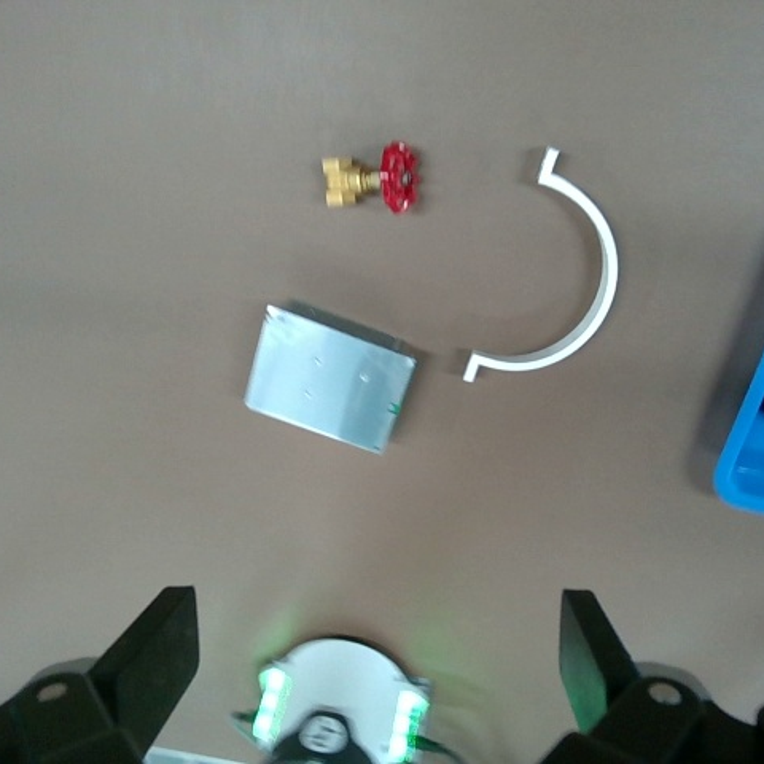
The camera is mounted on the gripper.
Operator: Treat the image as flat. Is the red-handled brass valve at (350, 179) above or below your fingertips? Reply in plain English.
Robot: The red-handled brass valve at (350, 179) appears above the fingertips in the image.
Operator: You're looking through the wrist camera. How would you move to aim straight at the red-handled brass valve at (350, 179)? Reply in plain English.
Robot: The planar move that aligns the end effector with the red-handled brass valve at (350, 179) is 4.2 centimetres to the left and 19.7 centimetres up.
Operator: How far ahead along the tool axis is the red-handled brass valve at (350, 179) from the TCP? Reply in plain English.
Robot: Moving straight along its axis, the tool tip reaches the level of the red-handled brass valve at (350, 179) after 33.3 centimetres.
